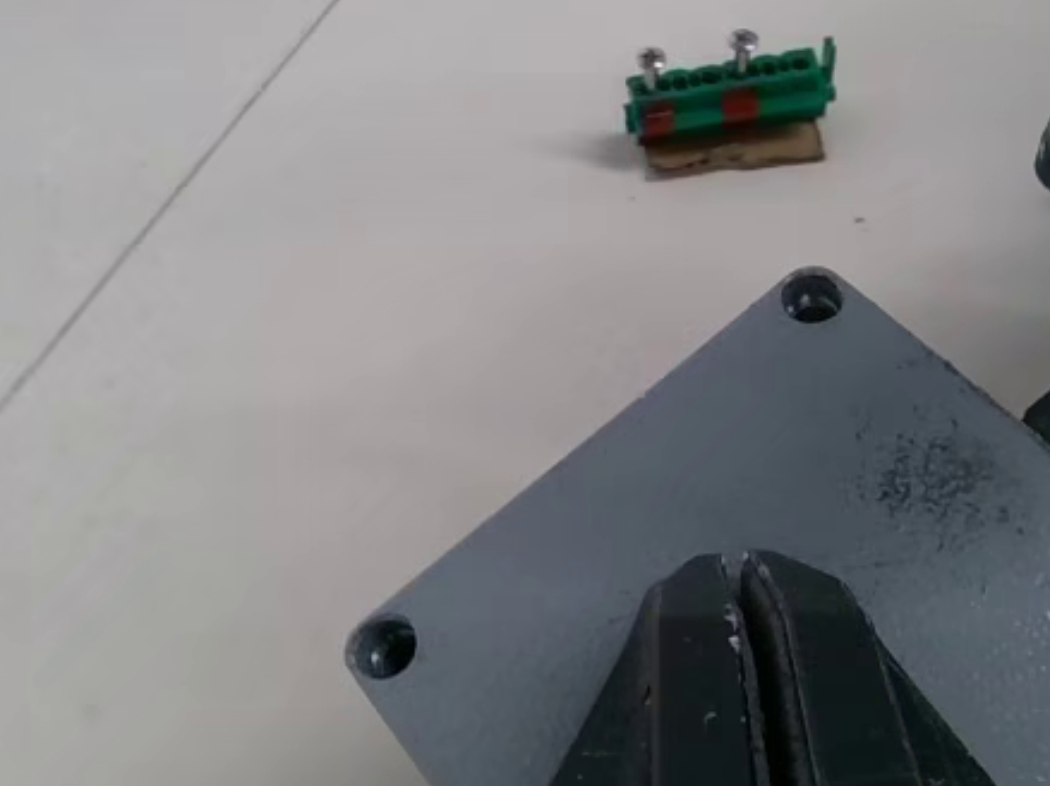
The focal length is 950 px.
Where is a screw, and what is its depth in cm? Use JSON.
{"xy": [744, 39], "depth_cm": 20.4}
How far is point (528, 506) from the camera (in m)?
0.113
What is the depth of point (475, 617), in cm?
10.8
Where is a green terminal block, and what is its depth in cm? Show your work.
Pixel: (775, 87)
Endpoints: (632, 98), (833, 85)
Span in pixels = √((833 - 632)² + (98 - 85)²) = 201 px
Actual span ≈ 4.6 cm
Depth = focal length · actual span / span in pixels = 950 · 4.6 / 201 = 21.7 cm
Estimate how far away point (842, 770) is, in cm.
6.4
